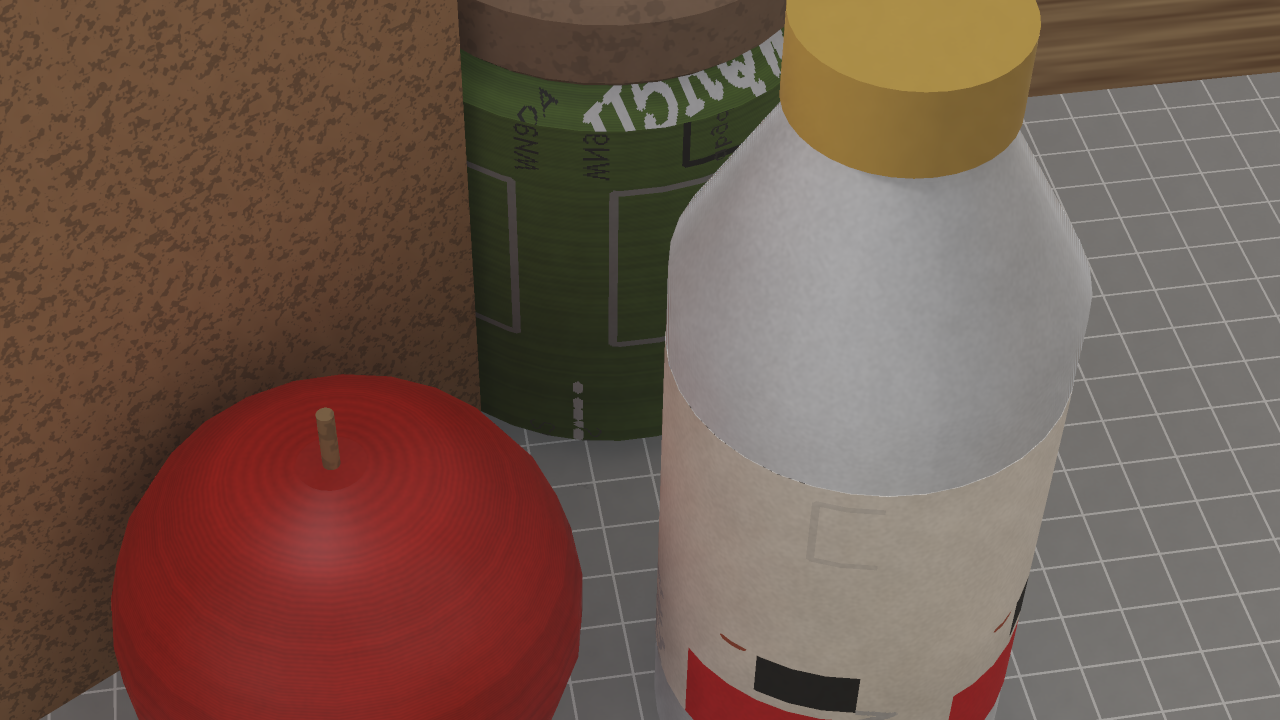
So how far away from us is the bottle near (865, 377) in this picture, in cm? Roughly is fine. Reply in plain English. About 26 centimetres.
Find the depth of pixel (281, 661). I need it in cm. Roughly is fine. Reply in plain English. Depth: 29 centimetres.
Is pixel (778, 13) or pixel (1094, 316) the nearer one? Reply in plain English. Pixel (778, 13) is closer.
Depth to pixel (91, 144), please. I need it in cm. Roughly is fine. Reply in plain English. Looks like 28 centimetres.
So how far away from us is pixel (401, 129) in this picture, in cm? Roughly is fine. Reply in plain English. Depth: 32 centimetres.
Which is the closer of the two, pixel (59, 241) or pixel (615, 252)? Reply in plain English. That's pixel (59, 241).
